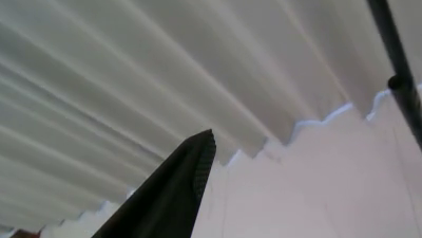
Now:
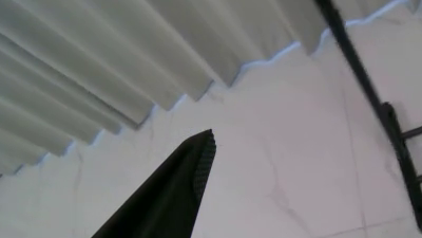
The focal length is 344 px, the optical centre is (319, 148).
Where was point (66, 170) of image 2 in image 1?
hidden
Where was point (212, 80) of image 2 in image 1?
[266, 137]
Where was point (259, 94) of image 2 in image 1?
[315, 156]
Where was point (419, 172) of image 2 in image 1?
out of view
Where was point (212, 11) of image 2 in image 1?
[273, 82]
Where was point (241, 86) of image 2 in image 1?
[296, 145]
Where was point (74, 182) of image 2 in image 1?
hidden
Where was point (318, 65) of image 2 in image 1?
[373, 130]
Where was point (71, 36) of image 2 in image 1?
[143, 110]
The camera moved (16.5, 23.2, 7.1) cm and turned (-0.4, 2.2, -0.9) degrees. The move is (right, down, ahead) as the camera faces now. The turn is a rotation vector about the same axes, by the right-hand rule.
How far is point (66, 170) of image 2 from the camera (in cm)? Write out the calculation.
In image 1: hidden, so can't triangulate
Depth by eye ≈ 163.5 cm
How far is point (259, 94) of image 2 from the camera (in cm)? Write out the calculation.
In image 1: (315, 156)
Lens distortion: small
Corrected for the turn = (315, 156) rotated by (0.4, -2.2, 0.9) degrees = (302, 153)
Shift in y = 153 − 94 = 59 px
Pixels from centre = 153 − 148 = 5 px
Depth = (focal length × move down − pixels from centre × move ahead) ÷ shift = (344 × 23.2 − 5 × 7.1) ÷ 59 = (7980.8 − 35.5) ÷ 59 = 7945.3 ÷ 59 = 134.7 cm
